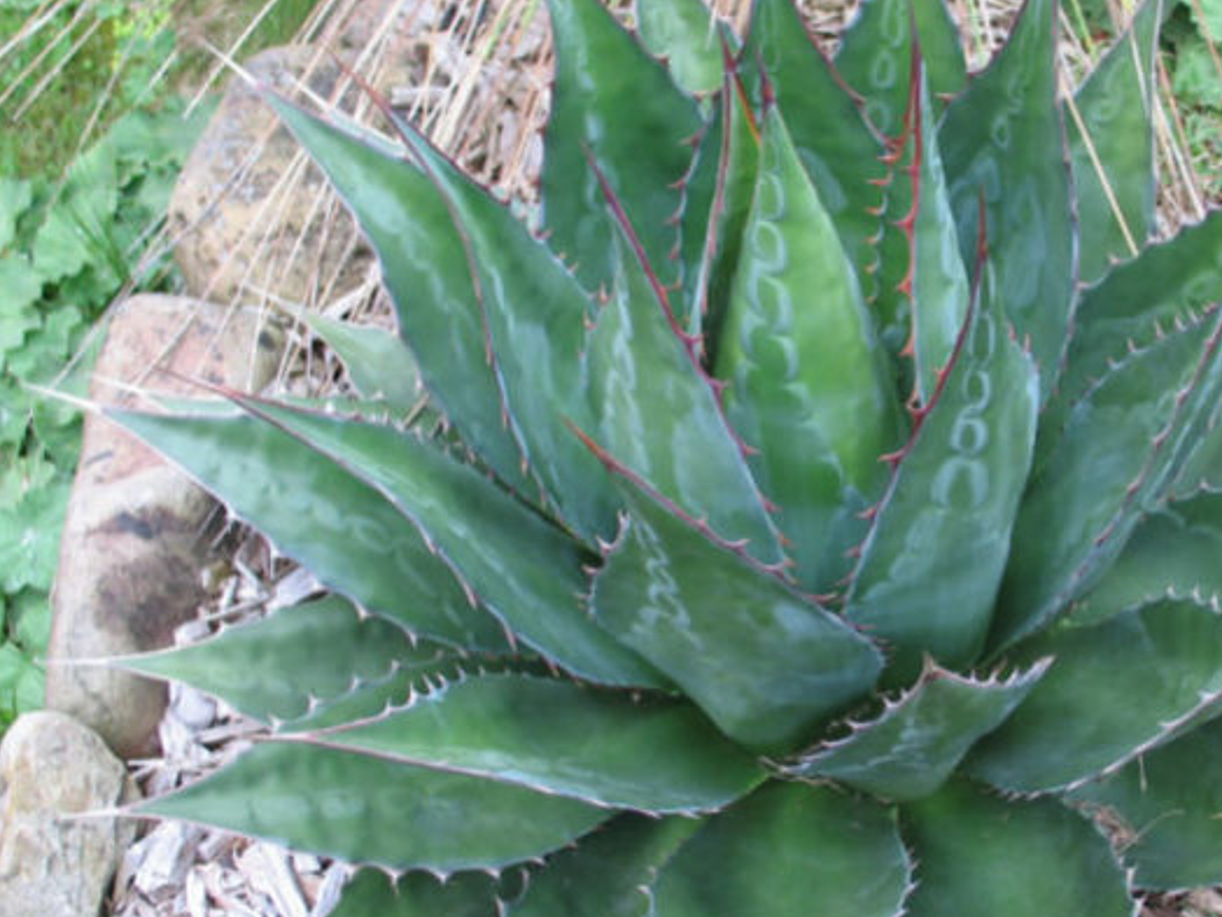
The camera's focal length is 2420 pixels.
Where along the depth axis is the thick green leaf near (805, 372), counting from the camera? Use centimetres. 93.7 cm
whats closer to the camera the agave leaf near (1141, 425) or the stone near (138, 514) the agave leaf
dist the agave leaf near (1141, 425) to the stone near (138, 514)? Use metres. 0.573 m
